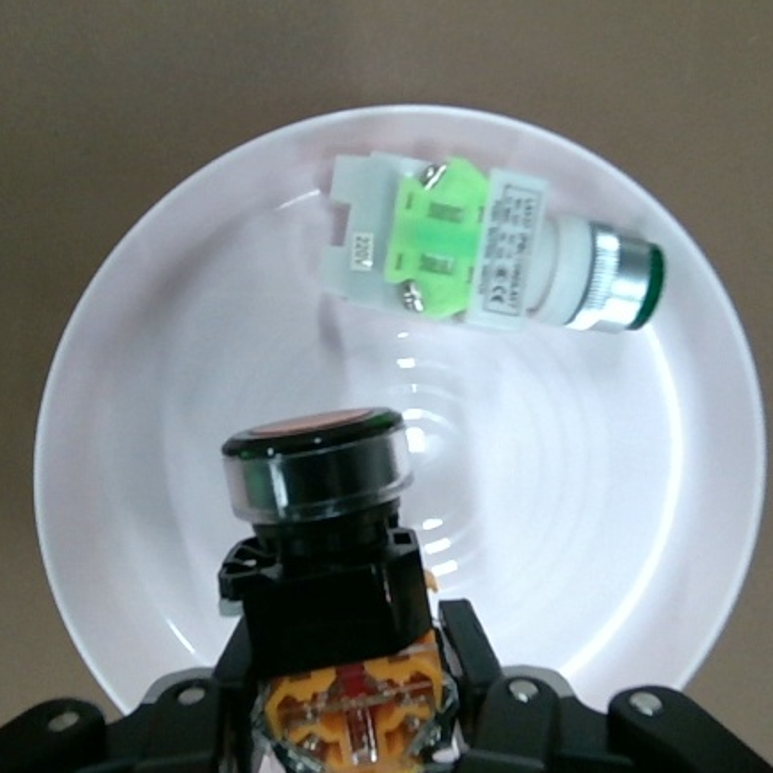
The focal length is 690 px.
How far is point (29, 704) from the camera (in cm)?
18.2
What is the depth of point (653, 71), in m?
0.189
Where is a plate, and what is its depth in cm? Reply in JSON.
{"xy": [583, 500], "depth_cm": 19.6}
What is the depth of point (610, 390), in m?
0.193
